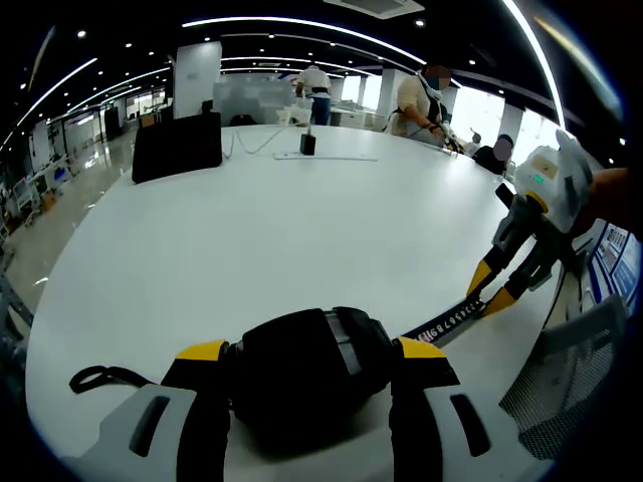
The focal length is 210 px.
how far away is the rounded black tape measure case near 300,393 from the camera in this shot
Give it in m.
0.061 m
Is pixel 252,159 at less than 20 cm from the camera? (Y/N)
N
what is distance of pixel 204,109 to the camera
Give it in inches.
146.1 in
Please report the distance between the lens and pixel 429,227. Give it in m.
0.329 m
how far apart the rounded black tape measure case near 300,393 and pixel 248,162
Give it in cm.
50.5 cm
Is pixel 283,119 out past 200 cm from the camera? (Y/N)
N
